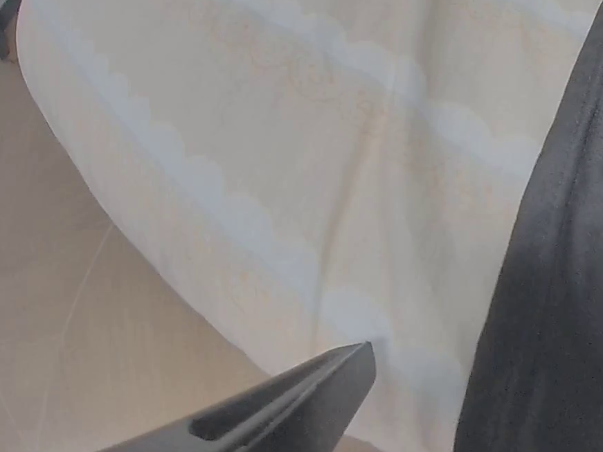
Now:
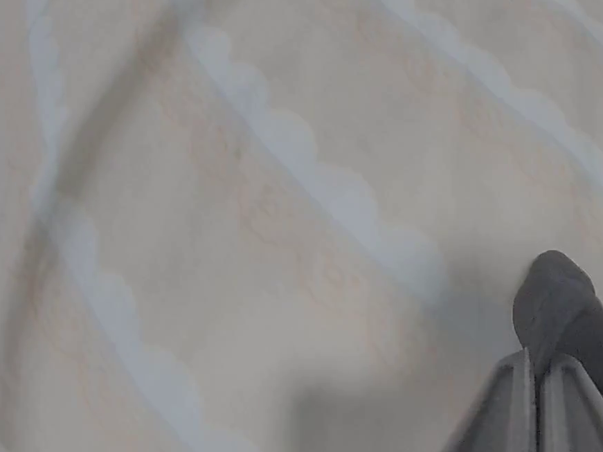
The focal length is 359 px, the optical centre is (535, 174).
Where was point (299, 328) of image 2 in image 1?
out of view
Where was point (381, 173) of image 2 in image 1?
out of view
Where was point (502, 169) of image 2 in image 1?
out of view
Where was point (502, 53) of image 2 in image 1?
out of view
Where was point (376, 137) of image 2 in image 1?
out of view
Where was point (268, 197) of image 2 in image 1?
out of view
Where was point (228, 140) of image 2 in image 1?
out of view
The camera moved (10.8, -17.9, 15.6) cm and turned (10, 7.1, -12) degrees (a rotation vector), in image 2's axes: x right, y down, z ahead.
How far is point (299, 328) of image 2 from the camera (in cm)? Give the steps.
Match in image 1: out of view, so can't triangulate
Depth ≈ 8.1 cm
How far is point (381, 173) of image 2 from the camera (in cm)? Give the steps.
Match in image 1: out of view, so can't triangulate
Depth ≈ 11.0 cm
